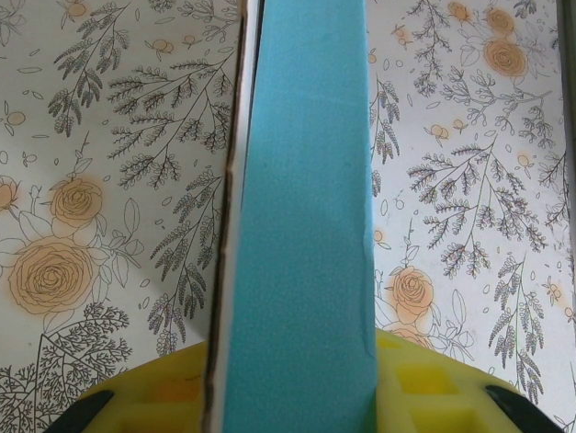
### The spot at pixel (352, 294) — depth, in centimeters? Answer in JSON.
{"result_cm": 6.8}

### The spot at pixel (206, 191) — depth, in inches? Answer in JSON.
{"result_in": 8.4}

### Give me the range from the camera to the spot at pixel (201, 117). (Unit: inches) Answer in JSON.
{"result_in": 9.0}

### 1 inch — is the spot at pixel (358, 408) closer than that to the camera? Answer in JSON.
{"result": false}

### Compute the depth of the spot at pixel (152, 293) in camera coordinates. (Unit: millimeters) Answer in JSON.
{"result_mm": 190}

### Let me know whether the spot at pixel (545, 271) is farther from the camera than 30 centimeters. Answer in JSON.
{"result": false}

